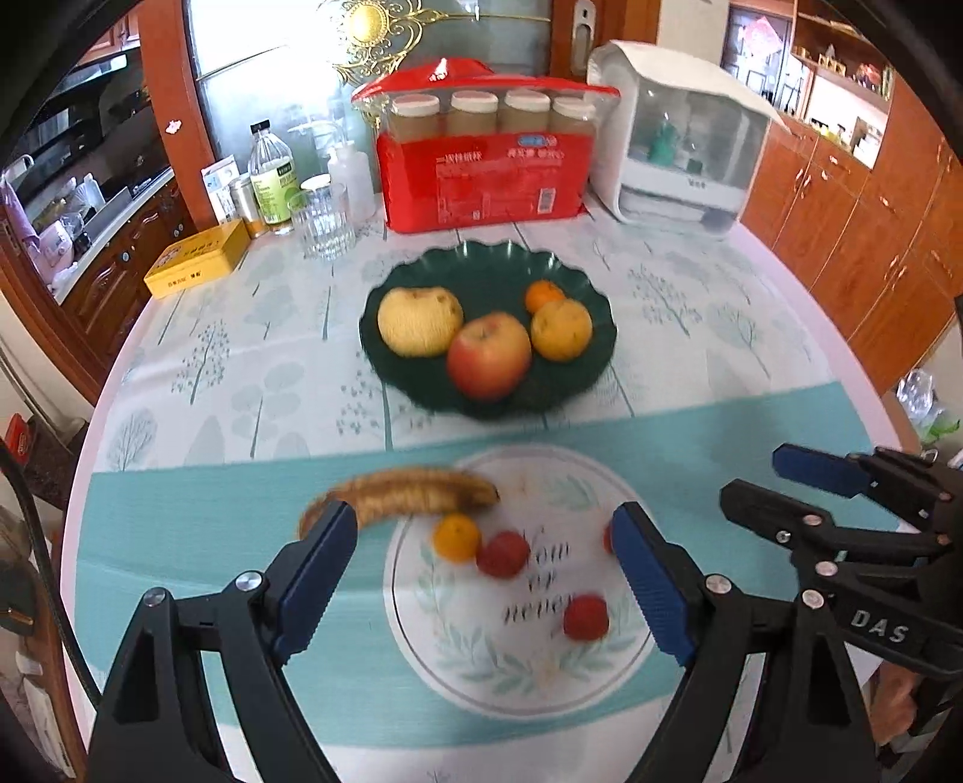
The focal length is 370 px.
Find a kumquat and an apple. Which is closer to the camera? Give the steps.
Kumquat: at (457, 537), depth ≈ 21.7 cm
Apple: at (489, 356), depth ≈ 26.6 cm
Depths: 21.7 < 26.6
Closer to the camera: kumquat
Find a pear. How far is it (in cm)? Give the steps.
Pixel: (419, 320)
Opposite edges: (377, 322), (463, 322)
Apparent size = 463 - 377 = 86 px
Physical size ≈ 7.2 cm
Distance = focal length × physical size / apparent size = 370 × 7.2 / 86 = 31.0 cm
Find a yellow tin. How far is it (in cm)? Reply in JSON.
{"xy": [199, 265], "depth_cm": 40.7}
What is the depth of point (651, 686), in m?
0.18
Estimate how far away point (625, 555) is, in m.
0.10
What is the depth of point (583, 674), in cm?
19.2
